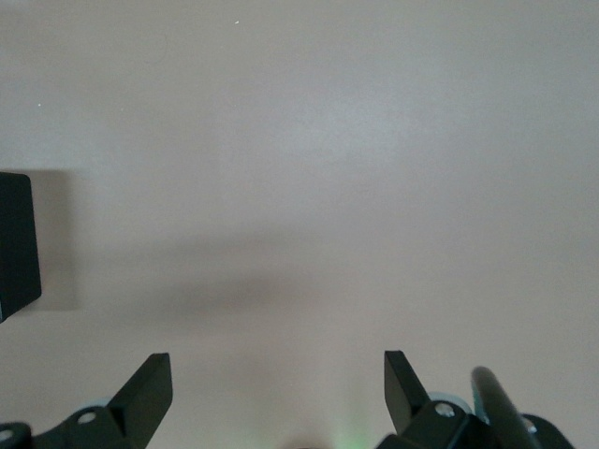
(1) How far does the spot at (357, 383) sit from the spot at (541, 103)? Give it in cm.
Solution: distance from the spot at (541, 103) to the spot at (357, 383) is roughly 59.6cm
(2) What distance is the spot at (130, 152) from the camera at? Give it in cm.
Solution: The spot at (130, 152) sits 62.2cm from the camera.
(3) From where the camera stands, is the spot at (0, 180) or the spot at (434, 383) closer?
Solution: In this photo, of the spot at (0, 180) and the spot at (434, 383), the one closer to the camera is the spot at (0, 180).
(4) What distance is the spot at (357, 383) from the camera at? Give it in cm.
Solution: The photo places the spot at (357, 383) at a depth of 68.8cm.
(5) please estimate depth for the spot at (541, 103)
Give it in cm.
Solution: From the viewpoint of this photo, the spot at (541, 103) is 60.6cm away.
